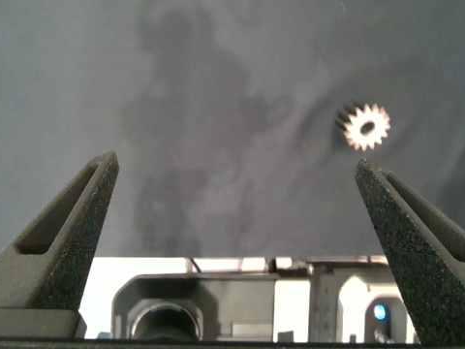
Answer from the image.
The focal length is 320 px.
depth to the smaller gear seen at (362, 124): 29.7 centimeters
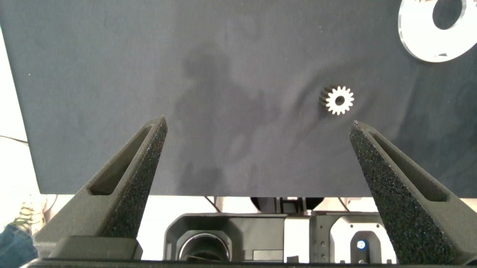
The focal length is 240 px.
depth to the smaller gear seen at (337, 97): 35.7 centimeters
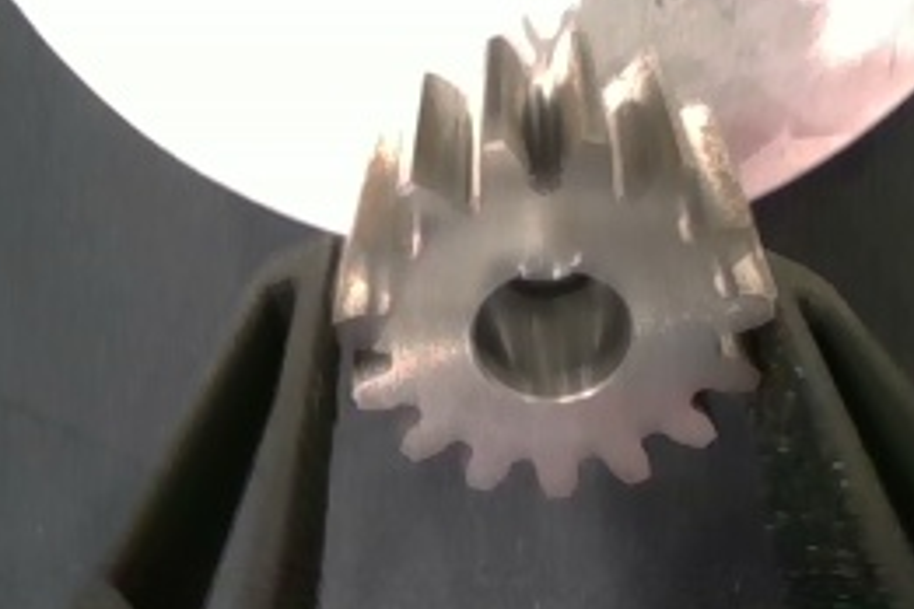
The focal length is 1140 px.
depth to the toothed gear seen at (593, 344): 11.7 centimeters
